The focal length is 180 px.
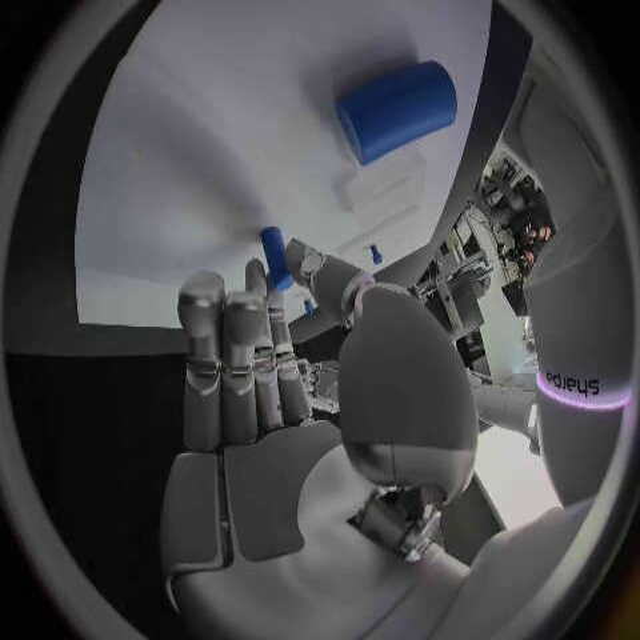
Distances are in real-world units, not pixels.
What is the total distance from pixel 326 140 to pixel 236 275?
0.427ft

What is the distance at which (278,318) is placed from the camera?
0.397 ft

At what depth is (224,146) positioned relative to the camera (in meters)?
0.066

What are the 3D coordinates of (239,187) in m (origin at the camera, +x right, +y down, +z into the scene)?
(-0.045, -0.062, 0.090)

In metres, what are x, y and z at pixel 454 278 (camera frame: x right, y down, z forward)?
(1.131, -0.265, 1.186)

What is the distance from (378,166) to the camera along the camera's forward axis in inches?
4.46

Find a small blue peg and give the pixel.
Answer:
(275, 255)

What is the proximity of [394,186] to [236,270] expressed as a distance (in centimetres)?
16.1

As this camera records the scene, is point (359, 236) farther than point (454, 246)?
No

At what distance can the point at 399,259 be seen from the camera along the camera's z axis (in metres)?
0.319

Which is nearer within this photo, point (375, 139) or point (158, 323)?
point (375, 139)

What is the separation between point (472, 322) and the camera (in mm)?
1089

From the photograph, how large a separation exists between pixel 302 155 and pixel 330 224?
75mm

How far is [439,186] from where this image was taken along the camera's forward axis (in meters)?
0.149

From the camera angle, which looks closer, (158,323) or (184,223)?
(184,223)

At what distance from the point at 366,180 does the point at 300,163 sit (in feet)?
0.192

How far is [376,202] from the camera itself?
0.152m

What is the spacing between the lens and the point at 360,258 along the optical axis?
0.241 m
